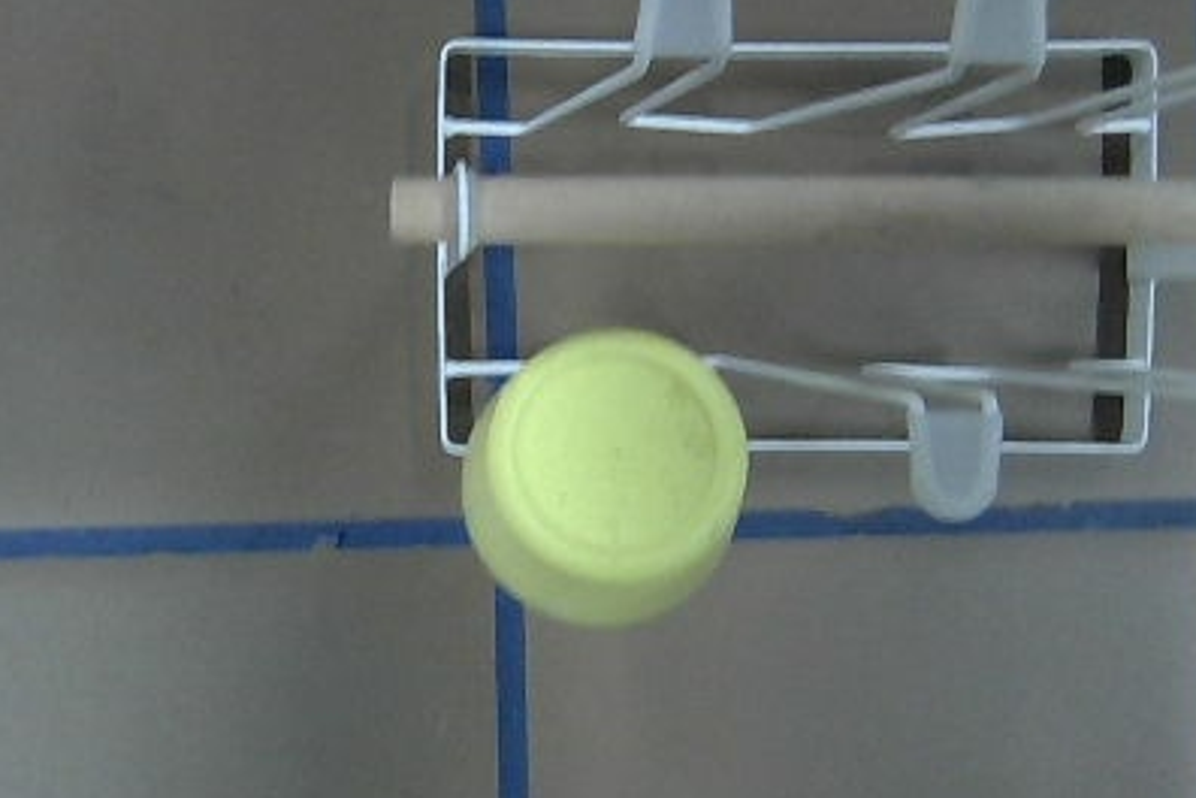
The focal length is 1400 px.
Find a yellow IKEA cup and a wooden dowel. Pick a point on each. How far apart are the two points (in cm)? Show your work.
Yellow IKEA cup: pixel (605, 476), depth ≈ 30.5 cm
Wooden dowel: pixel (517, 210), depth ≈ 28.5 cm
Offset in the image plane ≈ 5.8 cm
Depth offset = 30.5 - 28.5 = 2.0 cm
Total distance = √(offset in the image plane² + depth offset²) = √(5.8² + 2.0²) = 6.1 cm
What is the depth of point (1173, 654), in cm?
47.0
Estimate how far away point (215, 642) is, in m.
0.467
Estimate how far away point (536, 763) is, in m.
0.471
